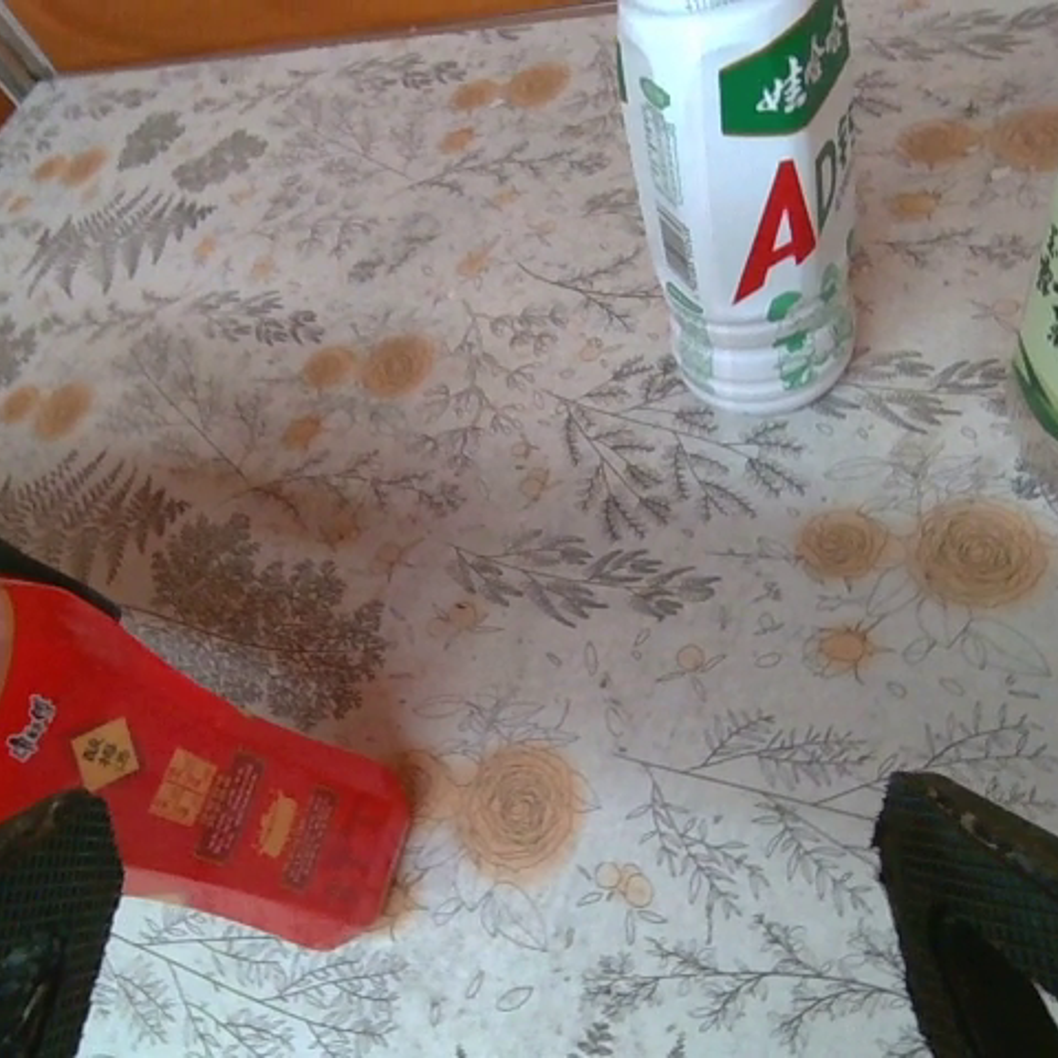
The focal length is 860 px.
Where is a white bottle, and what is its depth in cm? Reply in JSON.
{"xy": [732, 87], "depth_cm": 21.5}
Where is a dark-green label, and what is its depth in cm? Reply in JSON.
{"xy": [776, 87], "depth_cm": 21.5}
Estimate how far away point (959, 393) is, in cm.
30.6
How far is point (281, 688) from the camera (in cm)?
34.5
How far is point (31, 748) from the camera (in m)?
0.160
